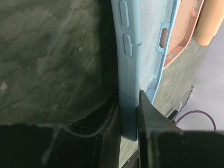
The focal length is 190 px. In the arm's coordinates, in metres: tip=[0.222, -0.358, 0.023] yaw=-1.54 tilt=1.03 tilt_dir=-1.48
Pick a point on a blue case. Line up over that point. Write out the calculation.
Blue case: at (128, 52)
Spot straight below the gripper: (120, 87)
Error right in the picture ≈ -0.014 m, ignoring height (the point only appears right of the landing spot because of the viewpoint)
Error up in the picture ≈ 0.057 m
Picture right, in the arm's axes = (cos(yaw), sin(yaw)) = (cos(-1.54), sin(-1.54)) = (0.031, -1.000)
Picture up, in the arm's axes = (-sin(yaw), cos(yaw)) = (1.000, 0.031)
Move = error right × picture right + error up × picture up = -0.014 × (0.031, -1.000) + 0.057 × (1.000, 0.031) = (0.057, 0.016) m
Goal = tip + move = (0.222, -0.358) + (0.057, 0.016) = (0.279, -0.342) m
Distance to move = √(0.057² + 0.016²) = 0.059 m
Lined up before the move (within 0.02 m)? 0.059 ≥ 0.02, so no
